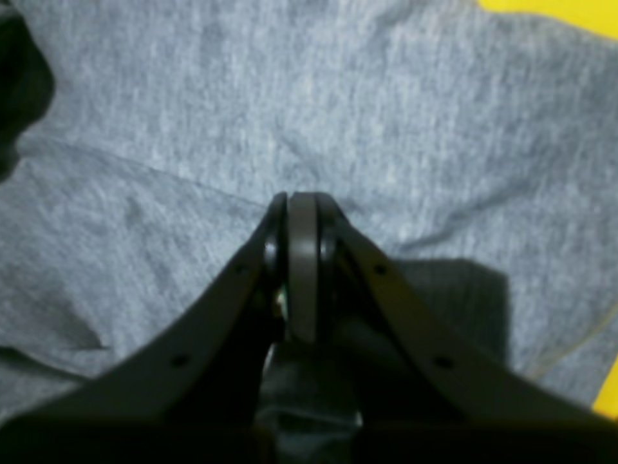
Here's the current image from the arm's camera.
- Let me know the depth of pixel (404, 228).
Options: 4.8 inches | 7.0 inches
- 4.8 inches
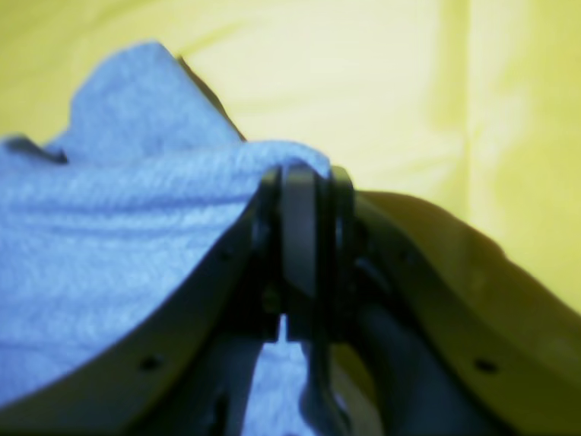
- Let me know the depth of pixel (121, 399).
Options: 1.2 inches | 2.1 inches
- 2.1 inches
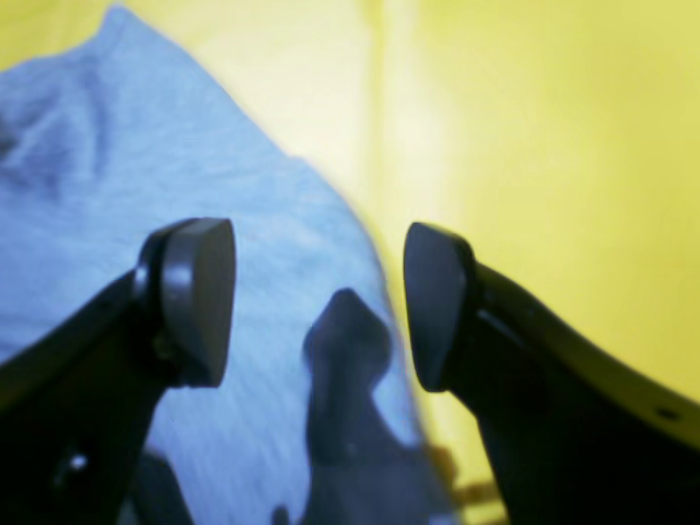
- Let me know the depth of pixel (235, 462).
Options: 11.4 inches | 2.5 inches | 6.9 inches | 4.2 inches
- 6.9 inches
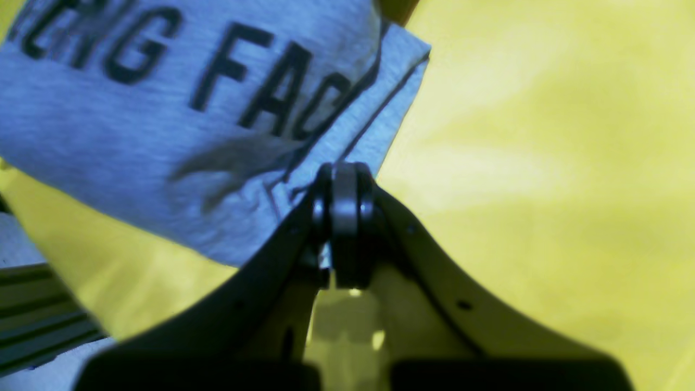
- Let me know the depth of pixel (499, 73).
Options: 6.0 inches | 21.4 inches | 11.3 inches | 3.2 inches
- 6.0 inches
